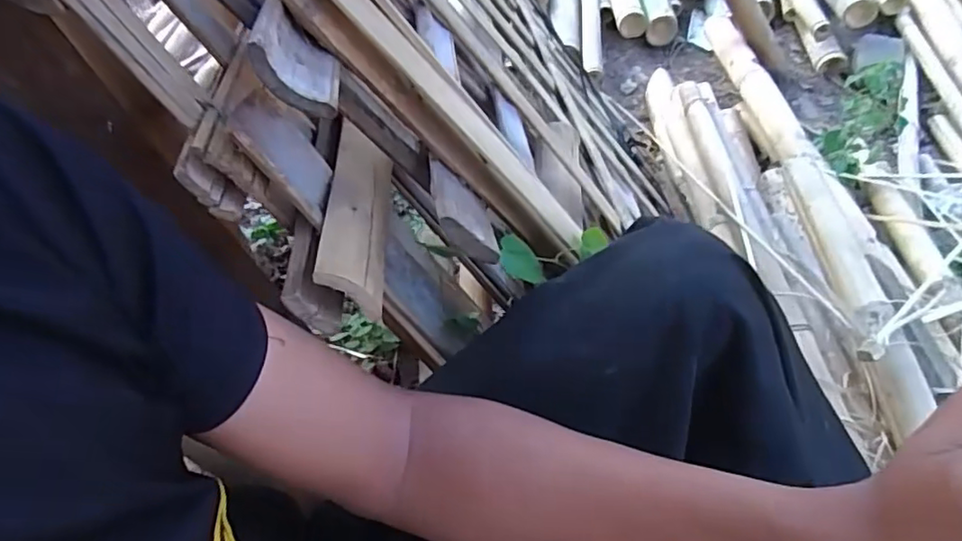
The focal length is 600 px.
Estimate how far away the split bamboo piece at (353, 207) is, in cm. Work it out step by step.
Edge pixels: (344, 120), (379, 320)
True size: about 13.3 cm
Size in pixels = sqrt((379 - 344)^2 + (320 - 120)^2) = 203 px
Depth = focal length * true size / size in pixels = 600 * 13.3 / 203 = 39.3 cm
